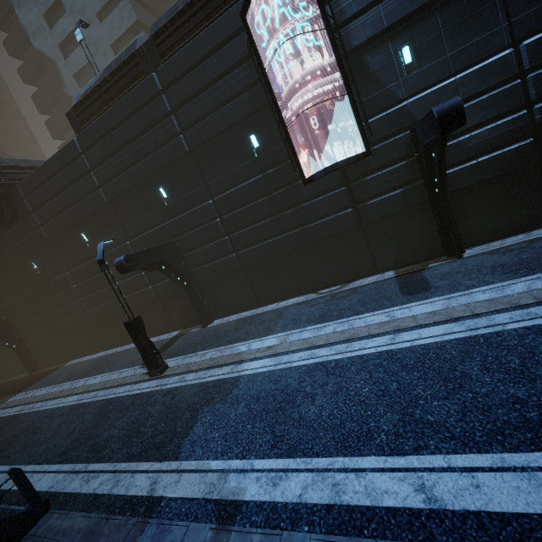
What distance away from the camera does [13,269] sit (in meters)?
19.7

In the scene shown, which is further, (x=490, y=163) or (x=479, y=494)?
(x=490, y=163)

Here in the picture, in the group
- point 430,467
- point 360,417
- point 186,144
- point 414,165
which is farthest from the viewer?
point 186,144

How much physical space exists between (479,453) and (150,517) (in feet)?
17.7

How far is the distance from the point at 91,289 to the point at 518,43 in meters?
22.9

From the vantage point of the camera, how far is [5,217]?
16.7 metres

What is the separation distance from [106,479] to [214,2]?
16.2 m

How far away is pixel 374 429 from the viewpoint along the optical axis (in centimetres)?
465

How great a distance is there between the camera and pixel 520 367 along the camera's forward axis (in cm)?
467

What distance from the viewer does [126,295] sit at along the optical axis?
16766 millimetres

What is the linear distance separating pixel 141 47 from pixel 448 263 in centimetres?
1588

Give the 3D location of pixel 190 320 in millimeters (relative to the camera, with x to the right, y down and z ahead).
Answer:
(-4775, 2925, 16000)

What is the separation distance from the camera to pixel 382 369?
5.99 metres

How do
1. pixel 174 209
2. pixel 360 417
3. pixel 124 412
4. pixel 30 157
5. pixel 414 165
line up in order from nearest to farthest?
pixel 360 417 → pixel 124 412 → pixel 414 165 → pixel 174 209 → pixel 30 157

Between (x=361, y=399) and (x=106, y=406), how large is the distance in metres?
9.53

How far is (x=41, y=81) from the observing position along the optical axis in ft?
102

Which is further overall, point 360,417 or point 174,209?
point 174,209

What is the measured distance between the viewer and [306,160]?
36.7ft

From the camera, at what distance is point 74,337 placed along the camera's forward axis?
1992cm

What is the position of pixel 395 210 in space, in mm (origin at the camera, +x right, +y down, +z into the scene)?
(4944, -2397, 10727)

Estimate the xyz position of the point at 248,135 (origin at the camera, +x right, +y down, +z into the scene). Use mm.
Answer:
(-976, -5913, 11789)

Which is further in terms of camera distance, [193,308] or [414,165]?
[193,308]

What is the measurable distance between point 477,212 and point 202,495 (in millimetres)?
12060
